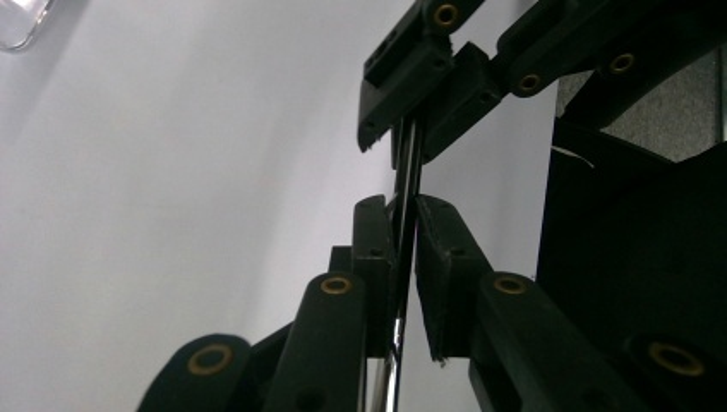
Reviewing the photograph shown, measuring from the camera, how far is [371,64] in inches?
4.37

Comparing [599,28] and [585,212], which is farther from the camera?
[585,212]

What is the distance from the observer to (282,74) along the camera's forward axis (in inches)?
8.46

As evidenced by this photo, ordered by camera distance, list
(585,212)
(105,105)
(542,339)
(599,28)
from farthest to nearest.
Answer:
(585,212) > (105,105) > (599,28) > (542,339)

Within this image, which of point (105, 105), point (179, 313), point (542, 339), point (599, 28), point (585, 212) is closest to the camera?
point (542, 339)

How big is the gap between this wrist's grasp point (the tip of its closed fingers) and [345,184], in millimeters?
94

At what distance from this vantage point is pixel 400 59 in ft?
0.342

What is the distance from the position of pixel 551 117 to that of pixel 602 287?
11.6cm

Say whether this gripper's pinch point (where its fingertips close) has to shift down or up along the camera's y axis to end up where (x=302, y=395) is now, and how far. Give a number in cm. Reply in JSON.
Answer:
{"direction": "down", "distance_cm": 1.8}

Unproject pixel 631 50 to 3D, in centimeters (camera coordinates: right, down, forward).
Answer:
(6.9, -3.9, 9.4)

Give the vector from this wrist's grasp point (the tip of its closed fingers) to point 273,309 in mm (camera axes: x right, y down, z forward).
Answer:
(-55, 45, 71)

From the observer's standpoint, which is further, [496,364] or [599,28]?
[599,28]

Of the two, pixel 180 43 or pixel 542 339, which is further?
pixel 180 43

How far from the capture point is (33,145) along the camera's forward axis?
0.190m

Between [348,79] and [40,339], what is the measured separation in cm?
20.1

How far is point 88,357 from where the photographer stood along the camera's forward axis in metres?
0.169

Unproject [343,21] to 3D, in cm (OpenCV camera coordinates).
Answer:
(-1.1, -11.3, 22.8)

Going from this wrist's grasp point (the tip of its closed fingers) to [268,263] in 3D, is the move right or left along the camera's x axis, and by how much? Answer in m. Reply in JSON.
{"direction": "left", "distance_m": 0.058}

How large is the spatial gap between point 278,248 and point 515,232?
0.129m

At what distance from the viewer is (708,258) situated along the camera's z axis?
21.3 cm

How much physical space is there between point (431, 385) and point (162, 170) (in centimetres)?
17.6

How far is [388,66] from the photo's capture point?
0.107 m

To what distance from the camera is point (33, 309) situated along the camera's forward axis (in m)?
0.172

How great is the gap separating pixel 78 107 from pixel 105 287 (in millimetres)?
99

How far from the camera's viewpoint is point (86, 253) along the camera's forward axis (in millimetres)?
180

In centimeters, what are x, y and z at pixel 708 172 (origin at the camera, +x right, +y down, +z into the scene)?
(22.2, -2.0, 23.6)

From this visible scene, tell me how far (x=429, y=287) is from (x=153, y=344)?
153 millimetres
